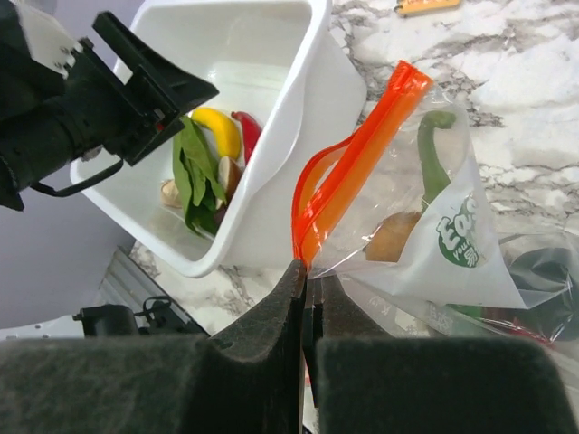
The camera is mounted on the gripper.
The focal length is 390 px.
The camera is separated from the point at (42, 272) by 28.5 in.
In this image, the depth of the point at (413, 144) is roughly 5.9 in.
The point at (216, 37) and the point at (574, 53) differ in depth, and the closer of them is the point at (574, 53).
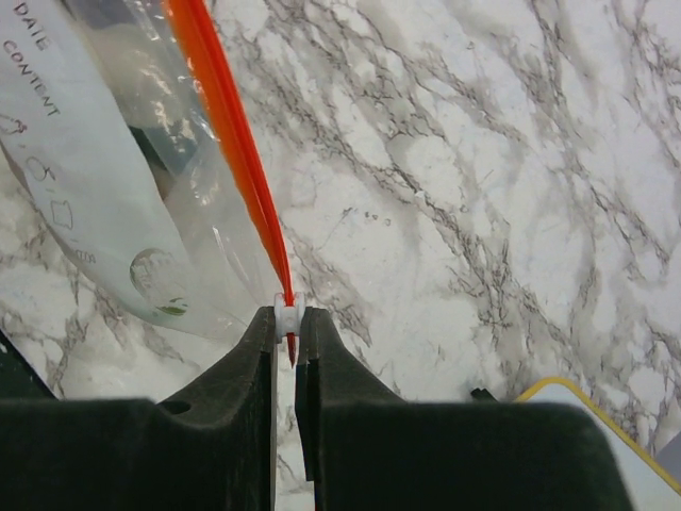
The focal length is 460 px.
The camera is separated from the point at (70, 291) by 11.9 in.
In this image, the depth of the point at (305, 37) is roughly 13.6 in.
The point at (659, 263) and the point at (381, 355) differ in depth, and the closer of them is the point at (381, 355).
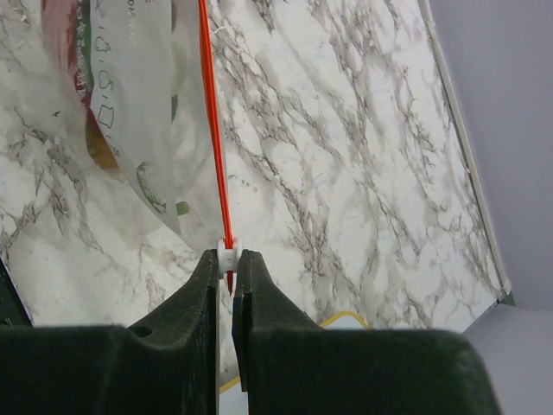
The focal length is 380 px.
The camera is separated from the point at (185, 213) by 6.4 in.
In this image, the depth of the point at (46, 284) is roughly 13.3 in.
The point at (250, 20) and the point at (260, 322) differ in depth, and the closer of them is the point at (260, 322).
